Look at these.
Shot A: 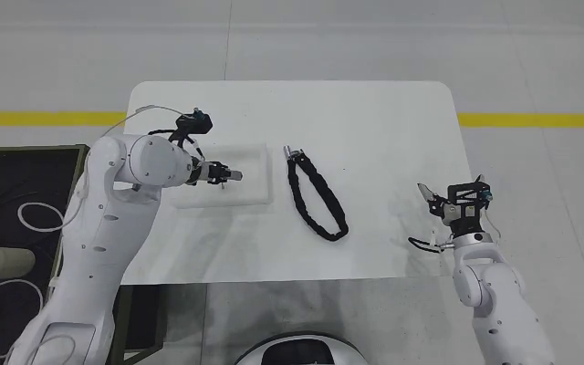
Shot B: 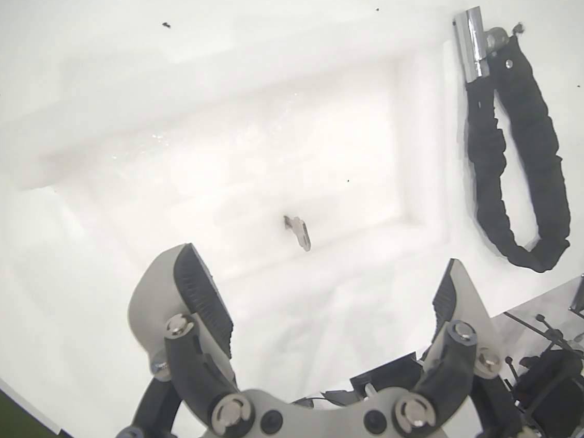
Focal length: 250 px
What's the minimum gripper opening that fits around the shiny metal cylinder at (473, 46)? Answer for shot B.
I'd say 21 millimeters.

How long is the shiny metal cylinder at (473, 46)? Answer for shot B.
I'd put the shiny metal cylinder at (473, 46) at 48 millimeters.

